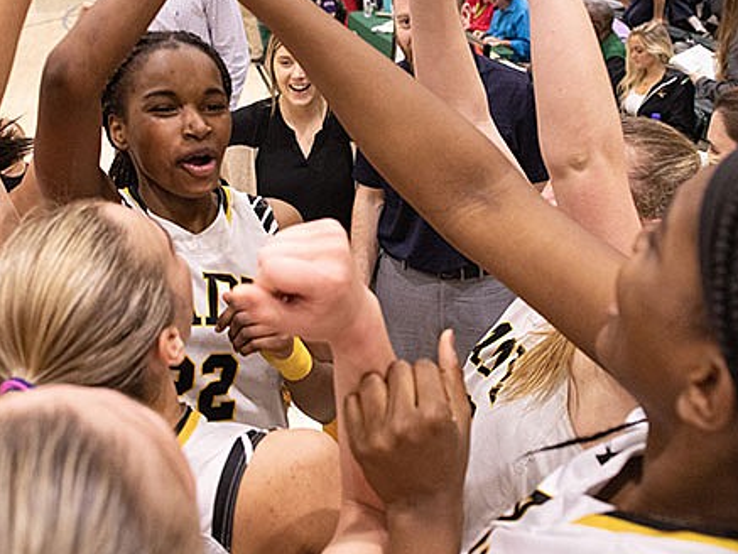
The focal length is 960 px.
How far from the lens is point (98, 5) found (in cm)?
146

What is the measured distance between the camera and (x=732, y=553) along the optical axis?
30.9 inches

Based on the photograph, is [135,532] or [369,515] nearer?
[135,532]

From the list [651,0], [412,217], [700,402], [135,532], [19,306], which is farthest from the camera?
[651,0]

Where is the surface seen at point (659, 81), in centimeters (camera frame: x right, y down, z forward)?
(148, -100, 480)

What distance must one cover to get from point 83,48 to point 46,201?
277mm

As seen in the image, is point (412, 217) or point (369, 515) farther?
point (412, 217)

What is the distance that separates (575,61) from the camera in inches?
55.9

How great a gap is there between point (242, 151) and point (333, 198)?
297cm

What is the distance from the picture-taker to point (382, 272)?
2.95 meters

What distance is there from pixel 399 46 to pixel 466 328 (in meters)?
1.53

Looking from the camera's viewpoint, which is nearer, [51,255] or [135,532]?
[135,532]

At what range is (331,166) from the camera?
317 cm

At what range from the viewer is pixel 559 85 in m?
1.44

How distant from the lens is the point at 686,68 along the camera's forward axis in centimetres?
542

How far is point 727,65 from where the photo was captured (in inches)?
187

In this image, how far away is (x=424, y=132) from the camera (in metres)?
1.13

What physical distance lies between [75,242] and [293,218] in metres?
1.25

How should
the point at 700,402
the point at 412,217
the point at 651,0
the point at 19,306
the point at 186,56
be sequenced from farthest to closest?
the point at 651,0 > the point at 412,217 > the point at 186,56 > the point at 19,306 > the point at 700,402

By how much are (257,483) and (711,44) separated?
684cm

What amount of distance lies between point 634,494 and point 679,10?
302 inches

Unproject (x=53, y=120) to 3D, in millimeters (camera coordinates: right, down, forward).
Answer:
(-492, -244, 1485)

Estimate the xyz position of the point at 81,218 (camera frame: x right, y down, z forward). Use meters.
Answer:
(-0.33, -0.07, 1.10)
